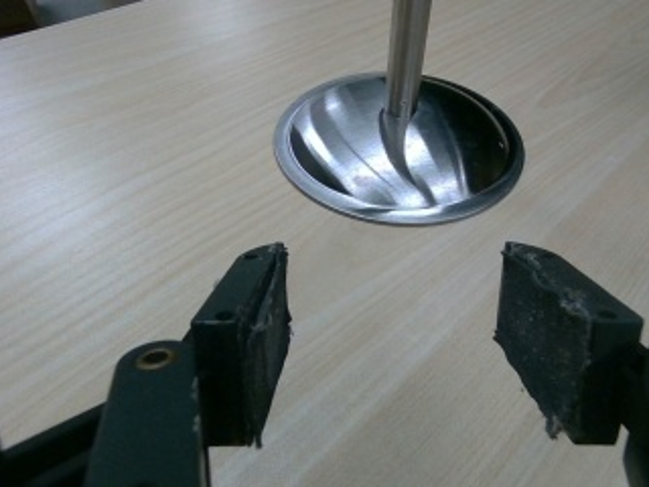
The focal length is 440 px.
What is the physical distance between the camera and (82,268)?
8.05 inches

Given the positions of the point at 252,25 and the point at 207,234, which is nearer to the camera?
the point at 207,234

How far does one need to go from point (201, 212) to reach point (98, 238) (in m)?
0.049

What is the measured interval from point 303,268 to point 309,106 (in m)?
0.129

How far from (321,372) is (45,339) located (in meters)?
0.110

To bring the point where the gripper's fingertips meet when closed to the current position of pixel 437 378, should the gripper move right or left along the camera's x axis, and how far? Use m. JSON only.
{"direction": "right", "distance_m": 0.023}

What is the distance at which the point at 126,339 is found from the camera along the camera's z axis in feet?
0.586

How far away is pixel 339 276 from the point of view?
197mm

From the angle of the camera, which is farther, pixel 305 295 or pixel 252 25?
pixel 252 25

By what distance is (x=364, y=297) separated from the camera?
0.189 meters

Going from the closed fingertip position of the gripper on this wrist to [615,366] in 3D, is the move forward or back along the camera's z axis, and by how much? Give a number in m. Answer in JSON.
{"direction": "back", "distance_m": 0.050}

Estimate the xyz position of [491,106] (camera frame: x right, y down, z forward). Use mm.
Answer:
(111, -90, 282)

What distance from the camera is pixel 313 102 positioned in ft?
0.940

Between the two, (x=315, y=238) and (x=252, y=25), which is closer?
(x=315, y=238)

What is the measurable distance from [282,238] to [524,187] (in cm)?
13.5

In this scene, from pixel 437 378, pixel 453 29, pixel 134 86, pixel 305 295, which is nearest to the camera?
pixel 437 378

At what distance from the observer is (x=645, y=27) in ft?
1.266

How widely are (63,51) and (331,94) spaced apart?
0.742ft

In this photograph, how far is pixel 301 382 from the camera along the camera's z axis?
16.4cm

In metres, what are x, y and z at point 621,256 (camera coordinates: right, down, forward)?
(0.142, 0.006, 0.199)

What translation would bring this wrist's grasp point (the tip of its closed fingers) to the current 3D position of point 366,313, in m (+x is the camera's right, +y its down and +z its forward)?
(-0.001, 0.023, 0.072)

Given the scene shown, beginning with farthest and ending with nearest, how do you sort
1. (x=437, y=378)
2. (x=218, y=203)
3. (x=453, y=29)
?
(x=453, y=29), (x=218, y=203), (x=437, y=378)

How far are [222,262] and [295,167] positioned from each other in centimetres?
7.3

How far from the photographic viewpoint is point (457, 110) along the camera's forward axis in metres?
0.273

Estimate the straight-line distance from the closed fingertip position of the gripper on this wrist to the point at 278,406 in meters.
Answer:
0.078

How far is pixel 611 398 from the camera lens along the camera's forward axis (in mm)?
63

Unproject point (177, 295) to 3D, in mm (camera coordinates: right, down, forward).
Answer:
(-62, 22, 193)
